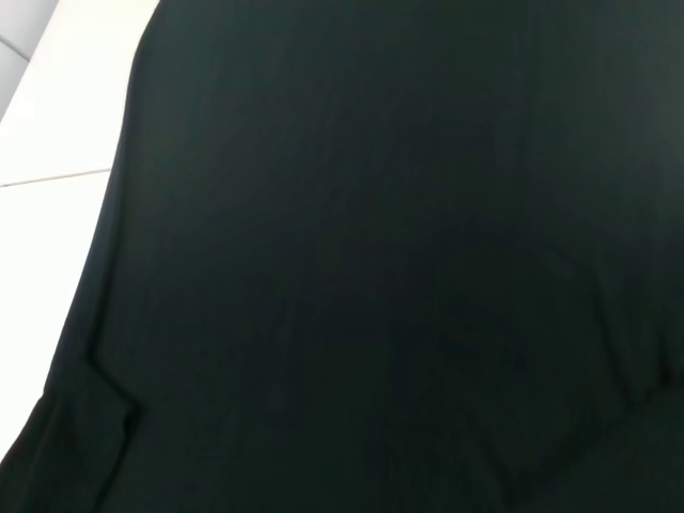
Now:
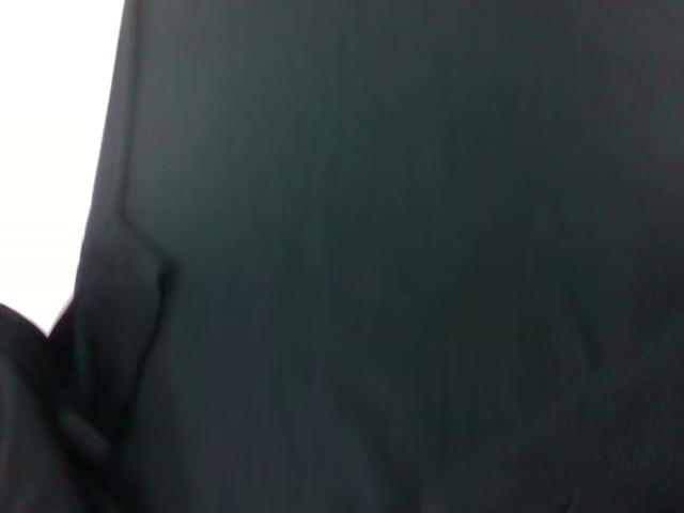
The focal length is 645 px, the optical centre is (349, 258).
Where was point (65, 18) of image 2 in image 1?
[34, 244]
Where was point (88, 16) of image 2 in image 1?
[59, 250]
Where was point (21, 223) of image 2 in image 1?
out of view
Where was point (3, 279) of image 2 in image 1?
out of view
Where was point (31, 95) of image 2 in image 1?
out of view
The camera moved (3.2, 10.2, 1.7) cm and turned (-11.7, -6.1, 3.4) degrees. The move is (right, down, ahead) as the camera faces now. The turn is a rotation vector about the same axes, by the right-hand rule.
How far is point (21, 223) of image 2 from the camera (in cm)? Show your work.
Match in image 1: out of view, so can't triangulate
Depth ~ 57.8 cm
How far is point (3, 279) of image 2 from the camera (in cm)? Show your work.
Match in image 1: out of view, so can't triangulate
Depth ~ 57.7 cm
